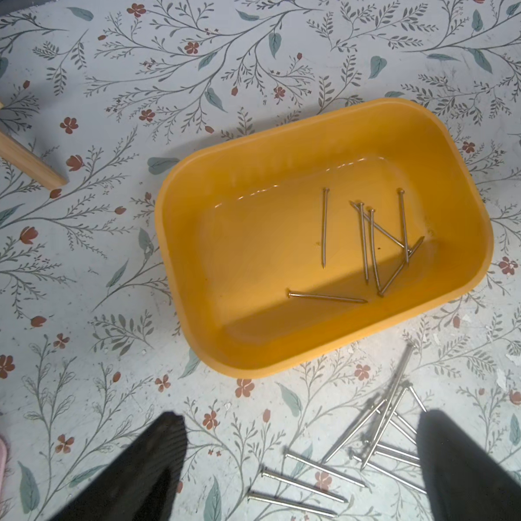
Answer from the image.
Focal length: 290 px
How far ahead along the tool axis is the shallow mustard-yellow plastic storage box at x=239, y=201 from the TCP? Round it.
21 cm from the fingertips.
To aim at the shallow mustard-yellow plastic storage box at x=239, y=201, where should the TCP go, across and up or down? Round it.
Move 6 cm left and 1 cm up to align with the shallow mustard-yellow plastic storage box at x=239, y=201.
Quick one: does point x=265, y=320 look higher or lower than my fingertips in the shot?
Point x=265, y=320 is higher in the shot.
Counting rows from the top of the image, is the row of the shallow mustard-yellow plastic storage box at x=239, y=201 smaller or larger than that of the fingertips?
The row number is smaller for the shallow mustard-yellow plastic storage box at x=239, y=201.
